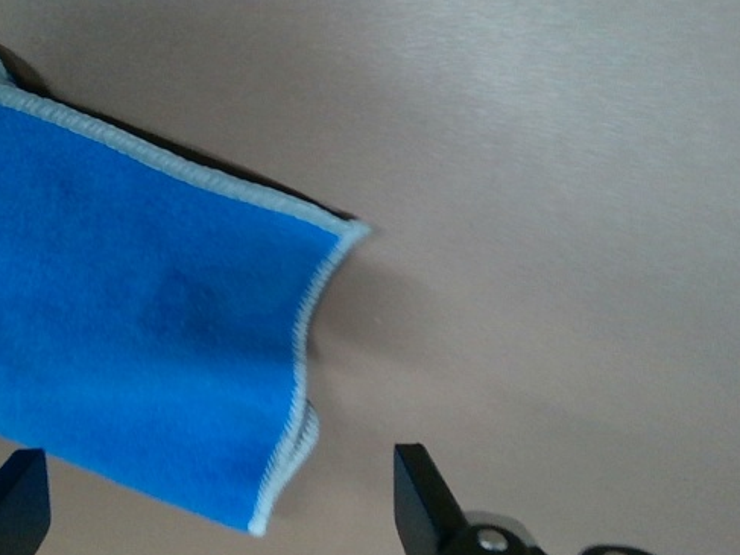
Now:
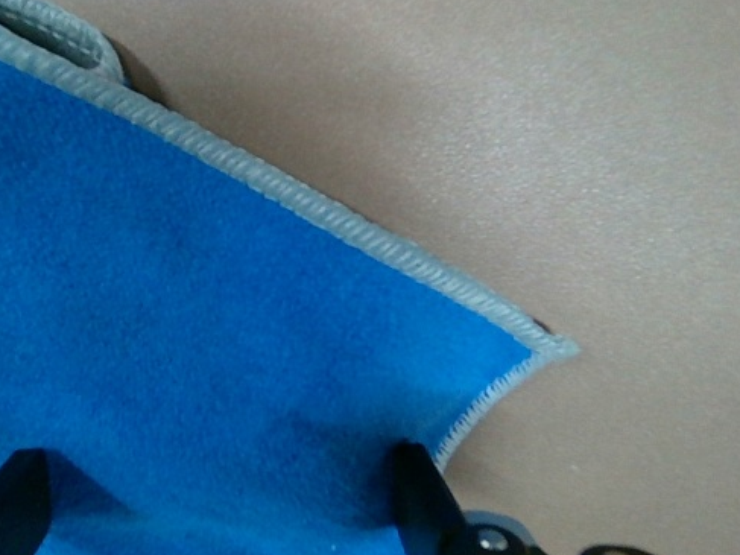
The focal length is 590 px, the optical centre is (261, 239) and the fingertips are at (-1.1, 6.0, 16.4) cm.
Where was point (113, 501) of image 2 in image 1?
[55, 380]
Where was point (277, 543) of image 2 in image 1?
[176, 391]
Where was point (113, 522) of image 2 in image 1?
[60, 395]
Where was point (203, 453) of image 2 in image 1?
[107, 335]
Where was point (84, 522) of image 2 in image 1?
[40, 398]
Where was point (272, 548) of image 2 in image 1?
[174, 395]
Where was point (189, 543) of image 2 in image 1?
[116, 401]
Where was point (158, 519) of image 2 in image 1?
[89, 387]
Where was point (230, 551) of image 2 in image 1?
[145, 402]
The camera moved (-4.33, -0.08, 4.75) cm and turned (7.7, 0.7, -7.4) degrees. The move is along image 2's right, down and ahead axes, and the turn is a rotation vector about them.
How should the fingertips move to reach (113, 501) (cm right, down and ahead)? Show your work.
In image 1: (55, 380)
Lens distortion: small
Without the rotation = (55, 380) rotated by (-7.7, -0.7, 7.4) degrees = (16, 438)
Disparity in x = 16 - 113 = -97 px
Pixels from centre = 16 - 261 = -245 px
Depth = (focal length * move right - pixels from centre * move ahead) / disparity = (590 * (-4.33) - (-245) * 4.75) / (-97) = (-2554.7 - (-1163.75)) / (-97) = -1390.95 / (-97) = 14.3 cm
Right of the camera = (x - centre x) * depth / focal length = (113 - 261) * 14.3 / 590 = -3.6 cm
Down from the camera = (y - centre y) * depth / focal length = (501 - 239) * 14.3 / 590 = 6.4 cm
From the fingertips = (right, down, depth) - fingertips = (-3.6, 6.4, 14.3) - (-1.1, 6.0, 16.4) = (-2.5, 0.4, -2.1) cm
Would the fingertips close on that exact spot? maybe
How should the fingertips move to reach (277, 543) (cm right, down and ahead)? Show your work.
In image 1: (176, 391)
Lens distortion: small
Without the rotation = (176, 391) rotated by (-7.7, -0.7, 7.4) degrees = (140, 466)
Disparity in x = 140 - 277 = -137 px
Pixels from centre = 140 - 261 = -121 px
Depth = (focal length * move right - pixels from centre * move ahead) / disparity = (590 * (-4.33) - (-121) * 4.75) / (-137) = (-2554.7 - (-574.75)) / (-137) = -1979.95 / (-137) = 14.5 cm
Right of the camera = (x - centre x) * depth / focal length = (277 - 261) * 14.5 / 590 = 0.4 cm
Down from the camera = (y - centre y) * depth / focal length = (543 - 239) * 14.5 / 590 = 7.5 cm
From the fingertips = (right, down, depth) - fingertips = (0.4, 7.5, 14.5) - (-1.1, 6.0, 16.4) = (1.5, 1.5, -1.9) cm
Would the fingertips close on that exact spot? maybe
